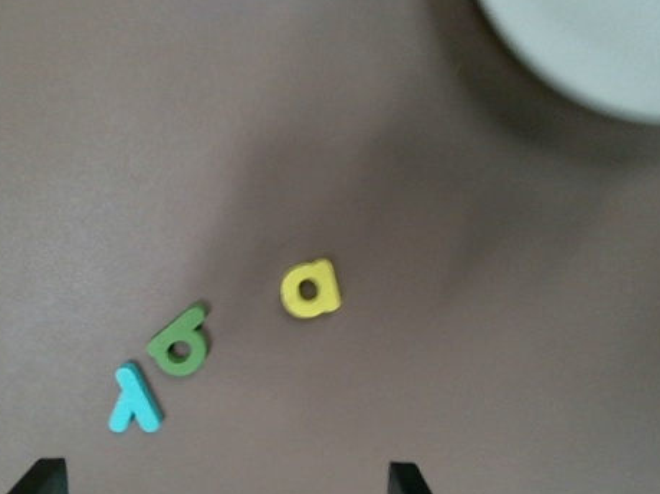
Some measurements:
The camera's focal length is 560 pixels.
The TCP must translate sideways to align with the plate at column 613, row 13, by 16.2 centimeters right.
Seen from the wrist camera, the plate at column 613, row 13 sits off the gripper axis vertically, at 16.3 centimeters up.
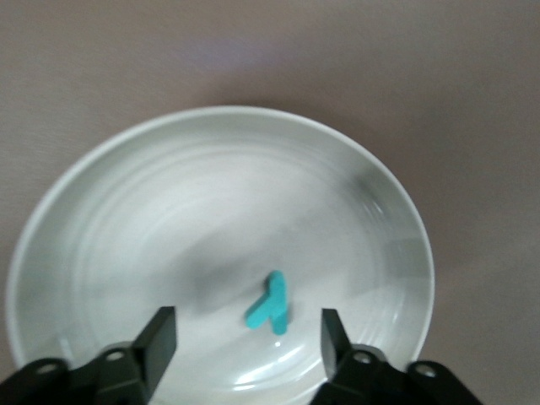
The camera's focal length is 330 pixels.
The TCP must translate sideways to align with the plate at column 201, row 202, by 2.3 centimeters left.
Seen from the wrist camera, the plate at column 201, row 202 sits off the gripper axis vertically, at 6.1 centimeters up.
